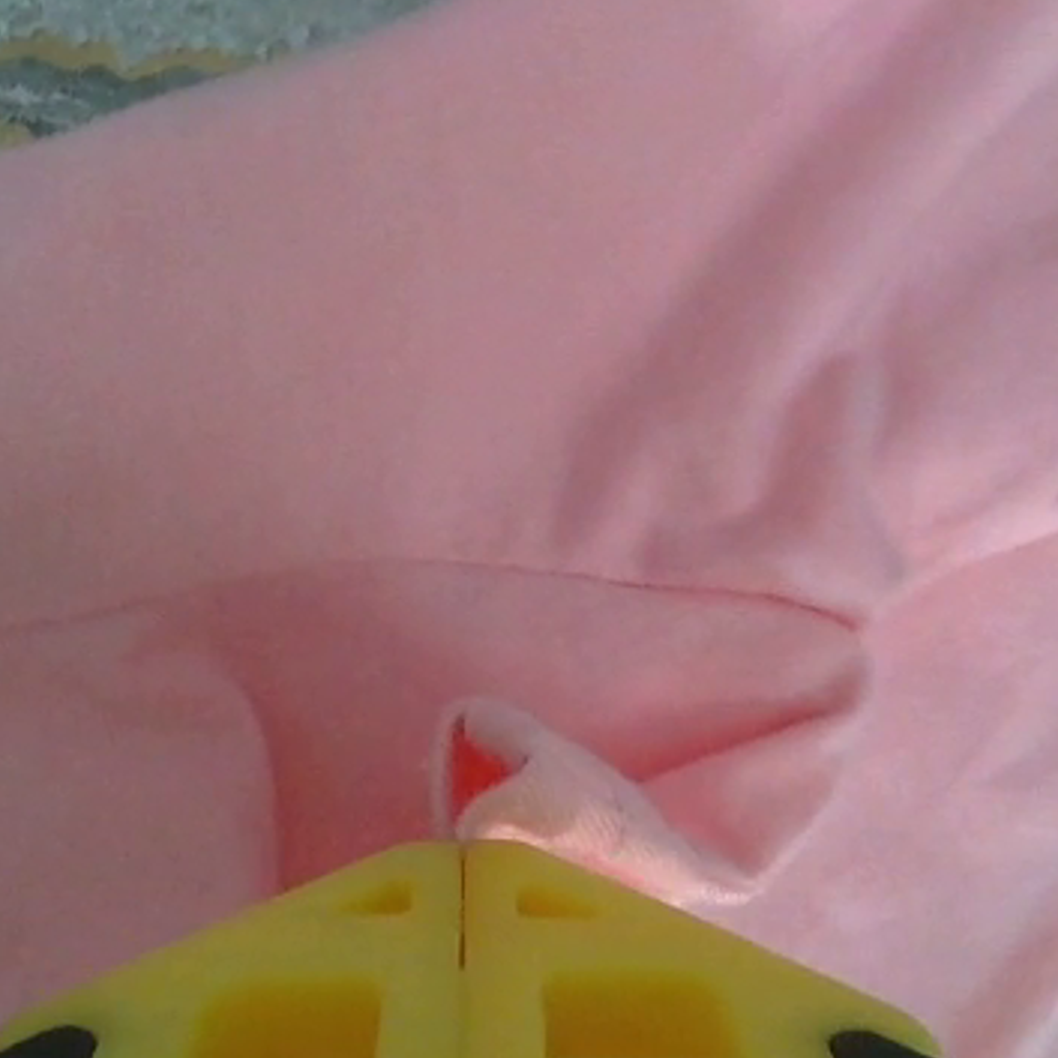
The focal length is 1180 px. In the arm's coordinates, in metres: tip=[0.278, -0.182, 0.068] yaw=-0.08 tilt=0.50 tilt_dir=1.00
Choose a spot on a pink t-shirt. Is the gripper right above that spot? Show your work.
Pink t-shirt: at (585, 804)
Going straight down, the gripper lands at: (370, 779)
Gap right in the image ≈ 0.020 m
Gap up in the image ≈ 0.001 m
Image right, in the arm's axes = (cos(yaw), sin(yaw)) = (cos(-0.08), sin(-0.08)) = (0.997, -0.080)
Image up, in the arm's axes = (-sin(yaw), cos(yaw)) = (0.080, 0.997)
Move = gap right × image right + gap up × image up = 0.020 × (0.997, -0.080) + 0.001 × (0.080, 0.997) = (0.020, -0.001) m
New position = tip + move = (0.278, -0.182) + (0.020, -0.001) = (0.298, -0.183) m
Length of the move = √(0.020² + (-0.001)²) = 0.02002 m
Lined up (within 0.02 m)? 0.02002 ≥ 0.02, so no
